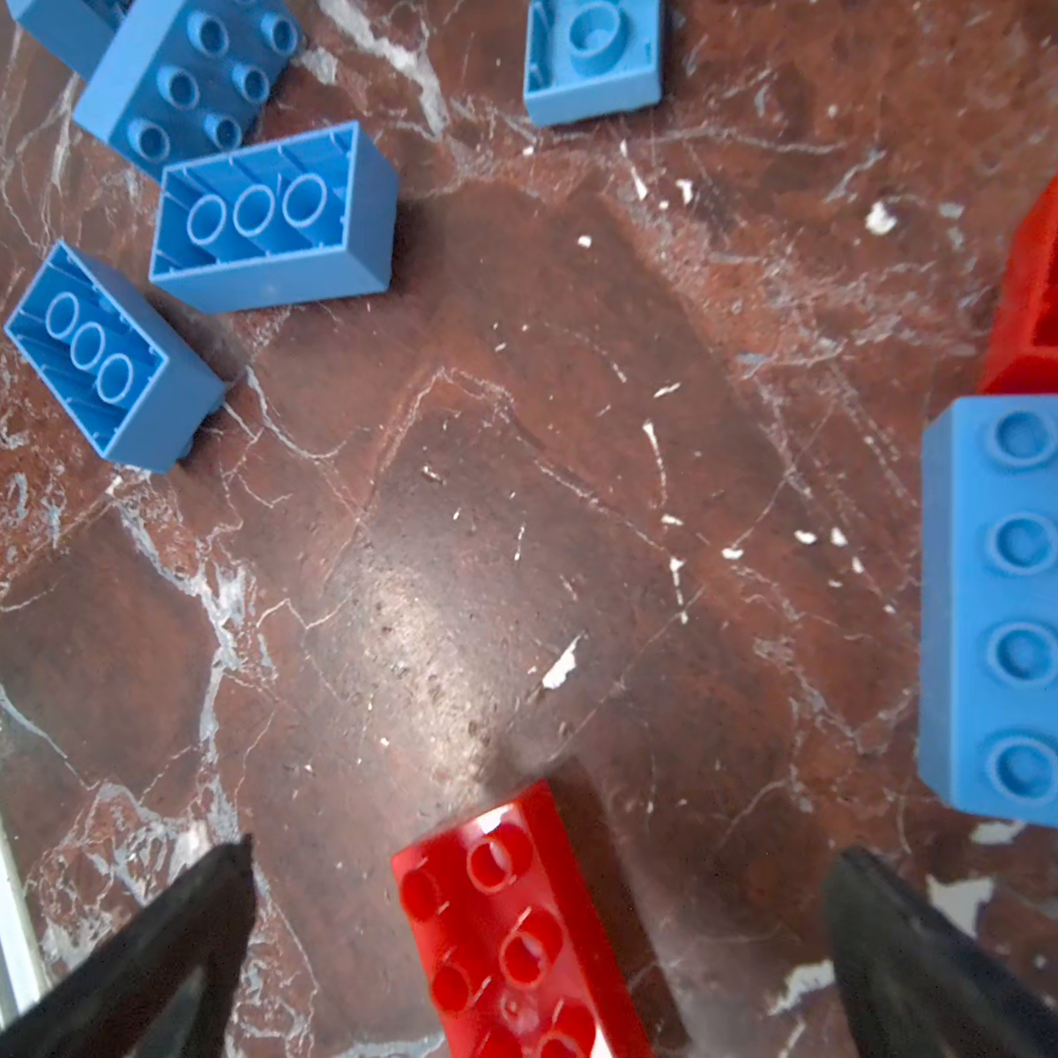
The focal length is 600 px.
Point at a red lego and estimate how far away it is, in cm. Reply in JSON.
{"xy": [518, 960], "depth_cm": 11.1}
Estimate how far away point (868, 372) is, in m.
0.123
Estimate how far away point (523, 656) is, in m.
0.140
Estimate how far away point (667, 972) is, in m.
0.122
